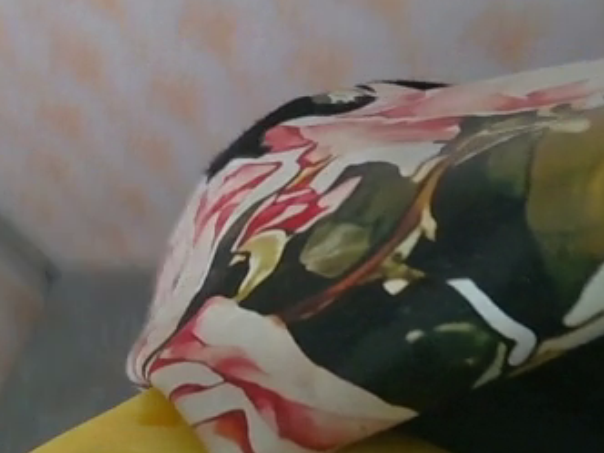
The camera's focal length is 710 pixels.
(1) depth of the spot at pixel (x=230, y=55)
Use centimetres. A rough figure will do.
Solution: About 56 centimetres.
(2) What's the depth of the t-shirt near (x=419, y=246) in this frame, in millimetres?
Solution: About 61 millimetres.
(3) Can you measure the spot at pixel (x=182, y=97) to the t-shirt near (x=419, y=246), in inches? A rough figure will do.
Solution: About 23 inches.
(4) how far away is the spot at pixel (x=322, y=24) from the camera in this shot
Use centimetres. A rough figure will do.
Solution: About 52 centimetres.
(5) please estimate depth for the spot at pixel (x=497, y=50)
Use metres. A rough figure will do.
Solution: About 0.50 metres.
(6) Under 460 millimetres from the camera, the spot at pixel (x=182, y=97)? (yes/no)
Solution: No.
